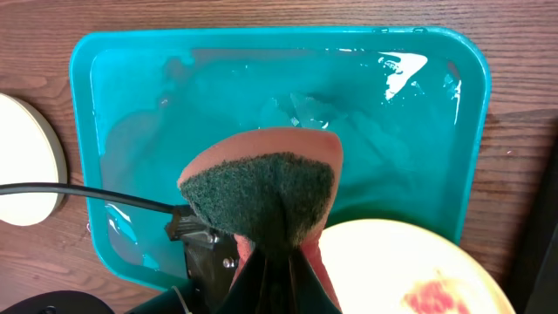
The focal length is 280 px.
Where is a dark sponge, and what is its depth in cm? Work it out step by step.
Location: (258, 196)
Edges: (234, 233), (277, 153)
Apparent size = √((277 - 234)² + (233 - 153)²) = 91 px
Actual size ≈ 2.9 cm
Depth = focal length · actual size / apparent size = 280 · 2.9 / 91 = 8.9 cm
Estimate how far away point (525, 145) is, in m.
0.217
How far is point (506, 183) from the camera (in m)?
0.226
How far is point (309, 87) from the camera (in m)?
0.255
